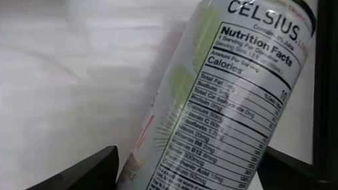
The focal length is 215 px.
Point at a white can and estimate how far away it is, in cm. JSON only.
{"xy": [224, 112], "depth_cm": 7.1}
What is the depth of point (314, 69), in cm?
14.4
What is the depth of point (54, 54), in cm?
11.0
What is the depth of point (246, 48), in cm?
7.1
